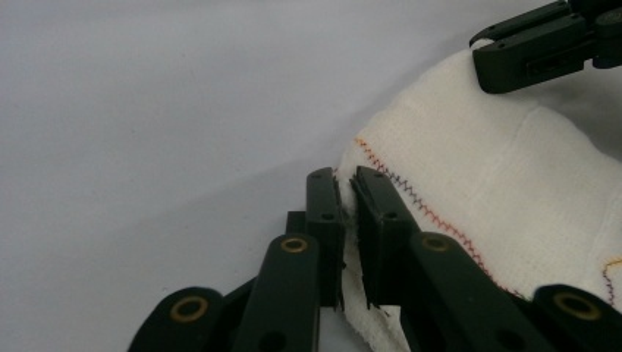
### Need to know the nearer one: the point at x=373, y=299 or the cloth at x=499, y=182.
The point at x=373, y=299

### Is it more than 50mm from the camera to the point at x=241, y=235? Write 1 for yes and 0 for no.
1

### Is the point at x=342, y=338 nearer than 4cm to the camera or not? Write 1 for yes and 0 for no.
0

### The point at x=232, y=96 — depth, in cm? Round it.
13cm

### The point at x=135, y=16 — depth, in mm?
141mm

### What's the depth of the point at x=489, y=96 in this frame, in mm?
145mm

